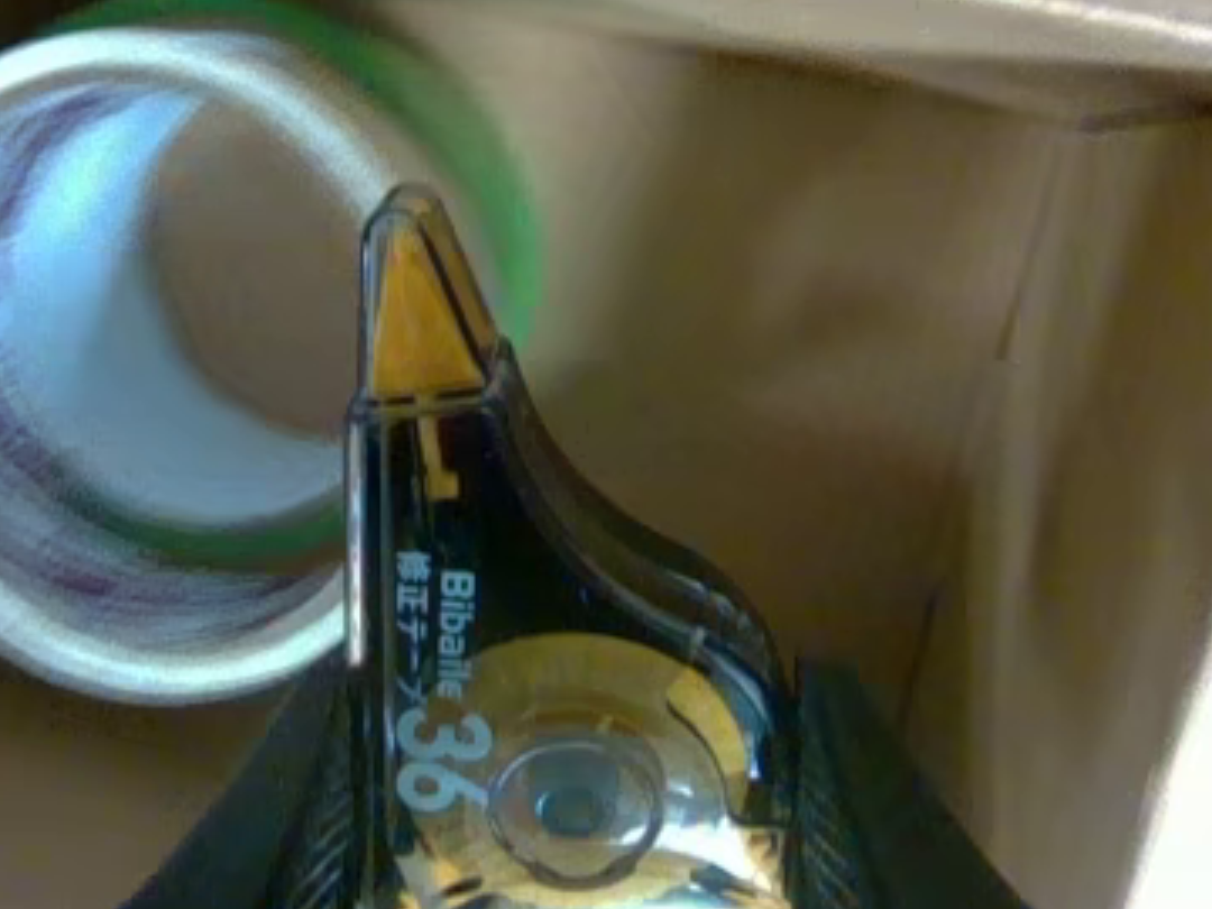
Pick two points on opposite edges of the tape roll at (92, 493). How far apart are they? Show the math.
True size ~ 9.6 cm
Opposite edges: (34, 673), (186, 20)
Size in pixels = sqrt((186 - 34)**2 + (673 - 20)**2) = 670 px
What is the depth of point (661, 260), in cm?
20.7
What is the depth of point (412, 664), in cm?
8.3
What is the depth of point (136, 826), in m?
0.166
